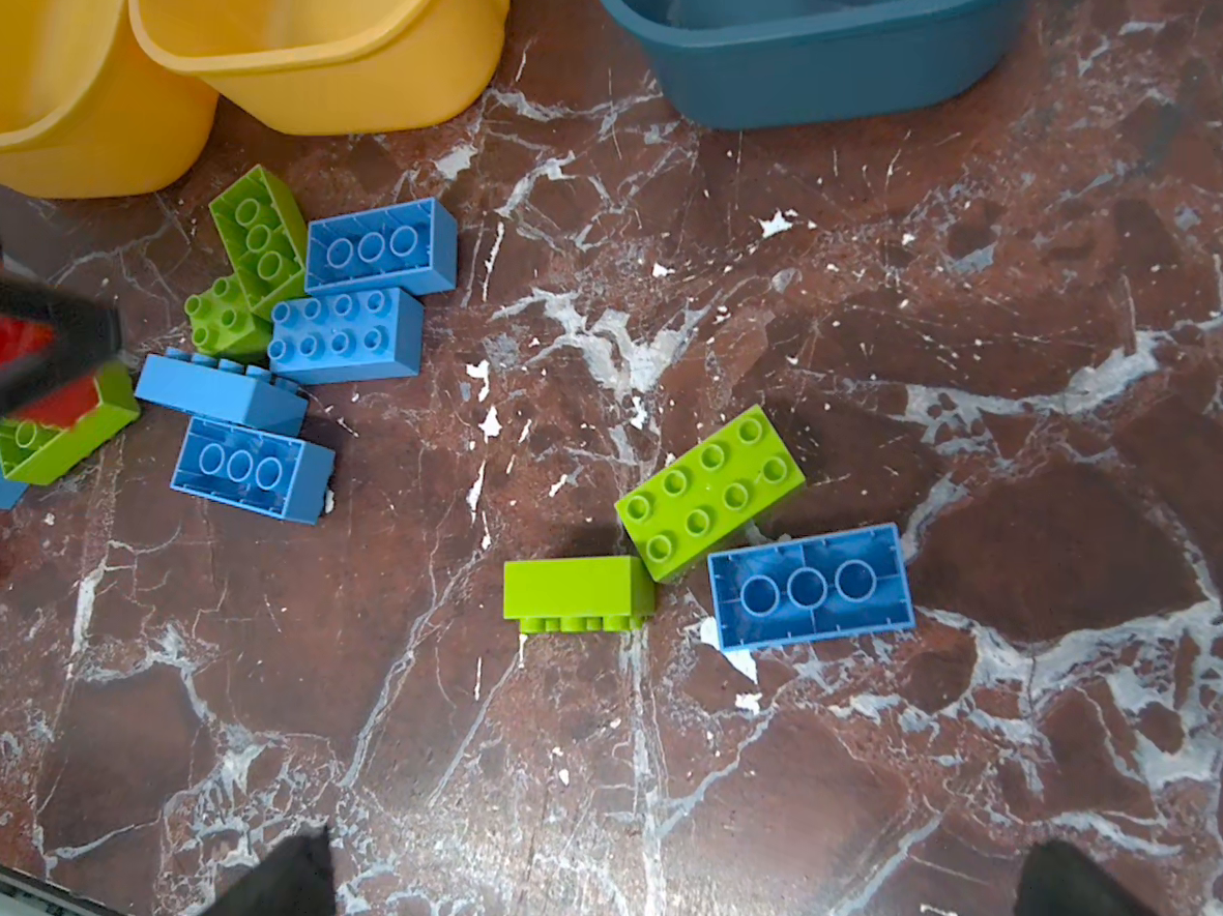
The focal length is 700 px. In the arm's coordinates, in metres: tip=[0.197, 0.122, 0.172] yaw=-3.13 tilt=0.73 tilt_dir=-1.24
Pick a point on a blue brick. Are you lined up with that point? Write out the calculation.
Blue brick: pixel (806, 589)
Spot straight below the gripper: (782, 724)
Gap right in the image: about 0.012 m
Gap up in the image: about 0.044 m
Image right, in the arm's axes = (cos(yaw), sin(yaw)) = (cos(-3.13), sin(-3.13)) = (-1.000, -0.012)
Image up, in the arm's axes = (-sin(yaw), cos(yaw)) = (0.012, -1.000)
Move = gap right * image right + gap up * image up = 0.012 * (-1.000, -0.012) + 0.044 * (0.012, -1.000) = (-0.011, -0.044) m
New position = tip + move = (0.197, 0.122) + (-0.011, -0.044) = (0.186, 0.078) m
Distance to move = sqrt((-0.011)^2 + (-0.044)^2) = 0.045 m
Lined up (within 0.02 m)? 0.045 >= 0.02, so no
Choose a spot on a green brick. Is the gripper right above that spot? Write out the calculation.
Green brick: pixel (702, 499)
Spot straight below the gripper: (782, 724)
Gap right in the image: about -0.023 m
Gap up in the image: about 0.074 m
Image right, in the arm's axes = (cos(yaw), sin(yaw)) = (cos(-3.13), sin(-3.13)) = (-1.000, -0.012)
Image up, in the arm's axes = (-sin(yaw), cos(yaw)) = (0.012, -1.000)
Move = gap right * image right + gap up * image up = -0.023 * (-1.000, -0.012) + 0.074 * (0.012, -1.000) = (0.024, -0.074) m
New position = tip + move = (0.197, 0.122) + (0.024, -0.074) = (0.221, 0.048) m
Distance to move = sqrt(0.024^2 + (-0.074)^2) = 0.078 m
Lined up (within 0.02 m)? 0.078 >= 0.02, so no
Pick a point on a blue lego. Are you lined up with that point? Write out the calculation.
Blue lego: pixel (350, 334)
Spot straight below the gripper: (782, 724)
Gap right in the image: about -0.175 m
Gap up in the image: about 0.148 m
Image right, in the arm's axes = (cos(yaw), sin(yaw)) = (cos(-3.13), sin(-3.13)) = (-1.000, -0.012)
Image up, in the arm's axes = (-sin(yaw), cos(yaw)) = (0.012, -1.000)
Move = gap right * image right + gap up * image up = -0.175 * (-1.000, -0.012) + 0.148 * (0.012, -1.000) = (0.177, -0.146) m
New position = tip + move = (0.197, 0.122) + (0.177, -0.146) = (0.374, -0.024) m
Distance to move = sqrt(0.177^2 + (-0.146)^2) = 0.229 m
Lined up (within 0.02 m)? 0.229 >= 0.02, so no
